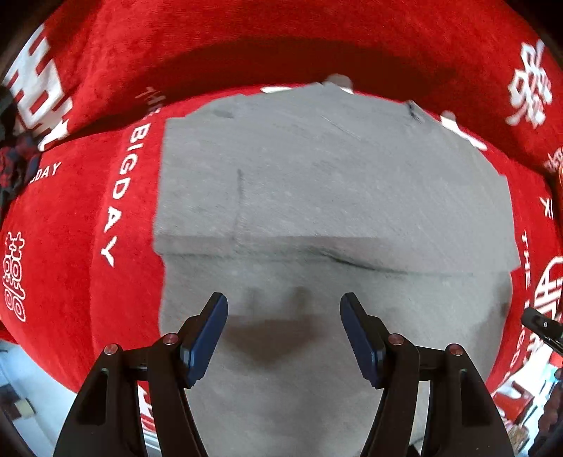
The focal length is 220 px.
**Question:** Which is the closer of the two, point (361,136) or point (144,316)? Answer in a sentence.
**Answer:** Point (144,316) sits closer.

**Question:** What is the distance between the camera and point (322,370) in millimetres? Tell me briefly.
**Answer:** About 162 mm.

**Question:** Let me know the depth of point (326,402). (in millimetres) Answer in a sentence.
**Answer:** I'd estimate 157 mm.

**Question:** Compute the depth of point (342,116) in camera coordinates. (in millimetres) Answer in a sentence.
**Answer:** It's roughly 214 mm from the lens.

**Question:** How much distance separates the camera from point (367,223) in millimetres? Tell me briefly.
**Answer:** Around 187 mm.

